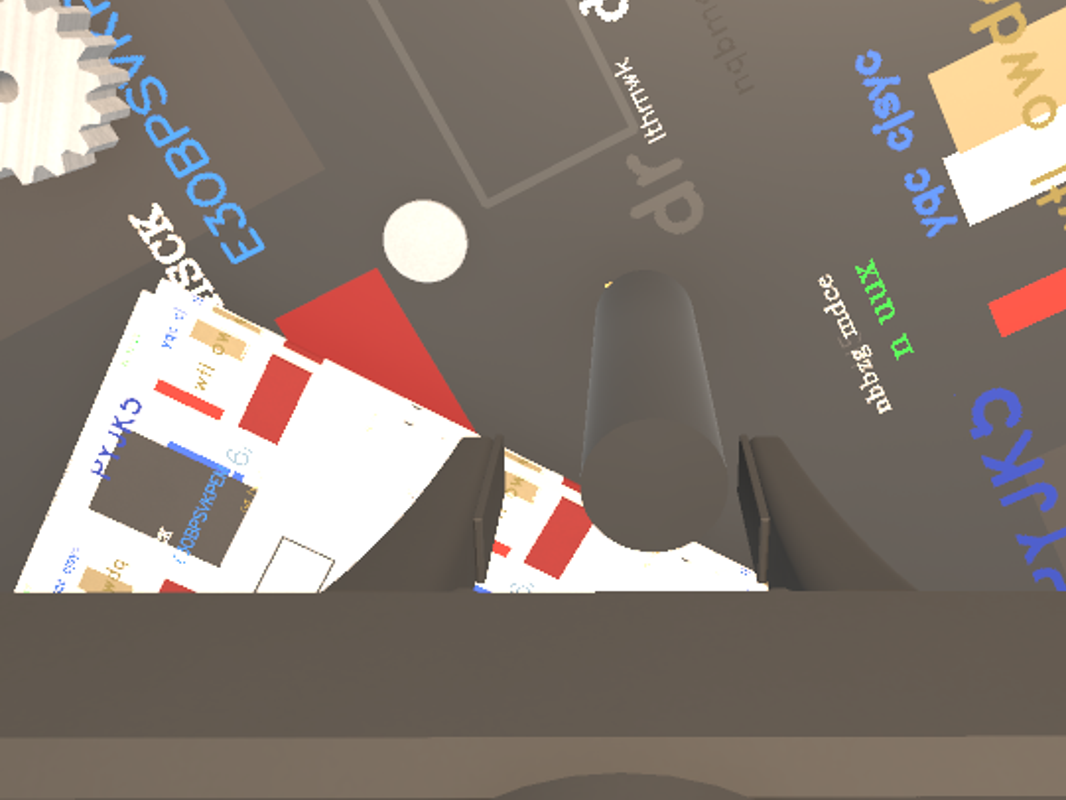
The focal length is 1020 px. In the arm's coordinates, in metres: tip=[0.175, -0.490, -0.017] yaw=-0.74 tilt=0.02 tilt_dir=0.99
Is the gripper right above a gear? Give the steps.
Gear: at (54, 85)
Spot straight below the gripper: (622, 339)
Error right in the image ≈ -0.116 m
Error up in the image ≈ 0.058 m
Image right, in the arm's axes = (cos(yaw), sin(yaw)) = (cos(-0.74), sin(-0.74)) = (0.738, -0.674)
Image up, in the arm's axes = (-sin(yaw), cos(yaw)) = (0.674, 0.738)
Move = error right × image right + error up × image up = -0.116 × (0.738, -0.674) + 0.058 × (0.674, 0.738) = (-0.047, 0.121) m
New position = tip + move = (0.175, -0.490) + (-0.047, 0.121) = (0.128, -0.369) m
Length of the move = √((-0.047)² + 0.121²) = 0.130 m
Lined up (within 0.02 m)? 0.130 ≥ 0.02, so no
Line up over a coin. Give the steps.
Coin: at (424, 241)
Spot straight below the gripper: (622, 339)
Error right in the image ≈ -0.045 m
Error up in the image ≈ 0.024 m
Image right, in the arm's axes = (cos(yaw), sin(yaw)) = (cos(-0.74), sin(-0.74)) = (0.738, -0.674)
Image up, in the arm's axes = (-sin(yaw), cos(yaw)) = (0.674, 0.738)
Move = error right × image right + error up × image up = -0.045 × (0.738, -0.674) + 0.024 × (0.674, 0.738) = (-0.017, 0.048) m
New position = tip + move = (0.175, -0.490) + (-0.017, 0.048) = (0.158, -0.442) m
Length of the move = √((-0.017)² + 0.048²) = 0.051 m
Lined up to begin with (within 0.02 m)? 0.051 ≥ 0.02, so no
